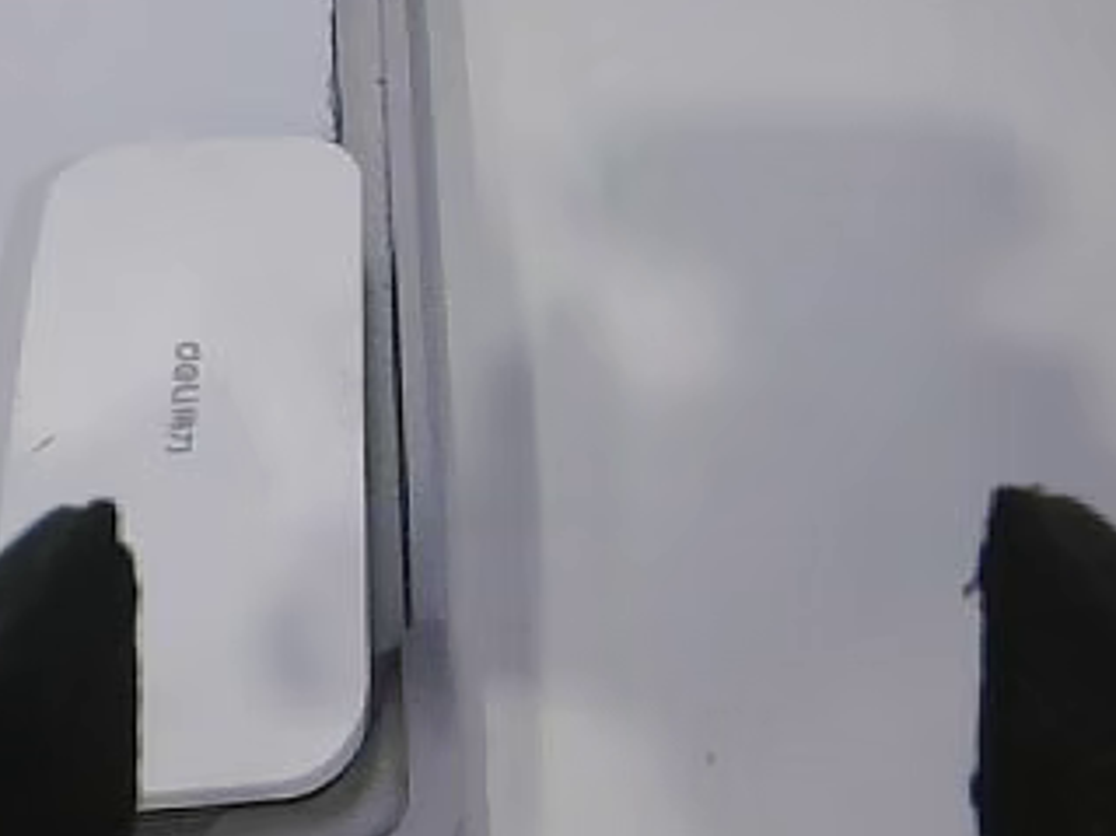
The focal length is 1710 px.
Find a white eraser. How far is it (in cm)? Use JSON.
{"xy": [187, 397], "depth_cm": 30.0}
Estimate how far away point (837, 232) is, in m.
0.39
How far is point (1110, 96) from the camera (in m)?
0.42
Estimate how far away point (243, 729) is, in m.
0.27
